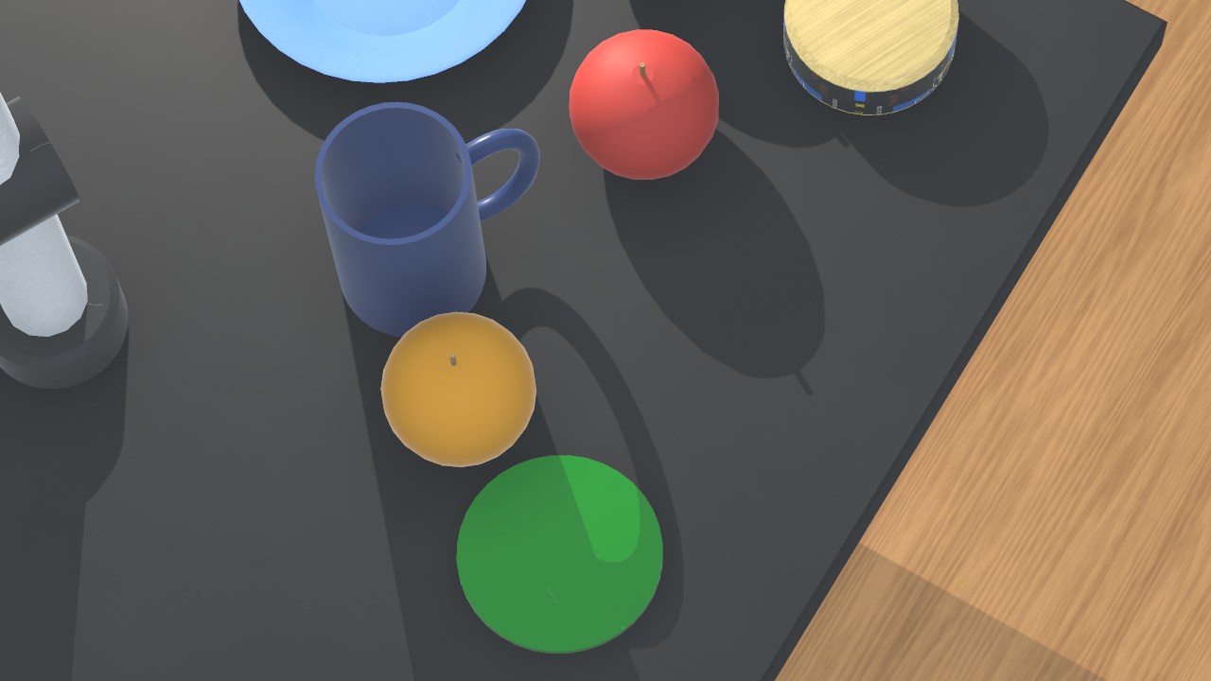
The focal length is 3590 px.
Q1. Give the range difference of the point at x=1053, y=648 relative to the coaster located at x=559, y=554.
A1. Around 65 centimetres, I think.

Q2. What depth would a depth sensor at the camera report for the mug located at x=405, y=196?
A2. I'd estimate 174 centimetres.

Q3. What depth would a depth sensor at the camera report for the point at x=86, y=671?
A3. Approximately 167 centimetres.

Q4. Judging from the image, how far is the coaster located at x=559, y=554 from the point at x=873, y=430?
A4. Looks like 16 centimetres.

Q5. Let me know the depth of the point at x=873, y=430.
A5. The camera is 170 centimetres from the point at x=873, y=430.

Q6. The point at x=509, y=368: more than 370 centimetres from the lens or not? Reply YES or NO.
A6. NO.

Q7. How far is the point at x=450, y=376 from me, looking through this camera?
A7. 165 centimetres or so.

